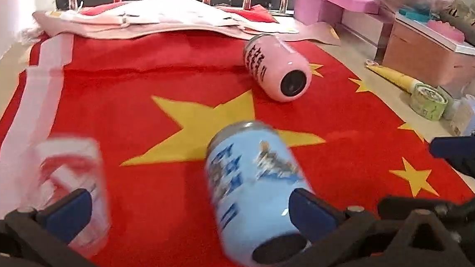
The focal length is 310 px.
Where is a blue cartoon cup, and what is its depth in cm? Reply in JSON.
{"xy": [253, 191], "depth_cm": 21.2}
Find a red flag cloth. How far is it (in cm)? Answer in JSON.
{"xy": [151, 87], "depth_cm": 48.1}
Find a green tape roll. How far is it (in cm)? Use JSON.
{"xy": [429, 99], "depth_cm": 45.2}
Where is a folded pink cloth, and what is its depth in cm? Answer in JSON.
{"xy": [160, 18], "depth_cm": 68.8}
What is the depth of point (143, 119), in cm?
40.5
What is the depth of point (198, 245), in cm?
25.0
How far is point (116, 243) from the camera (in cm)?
24.5
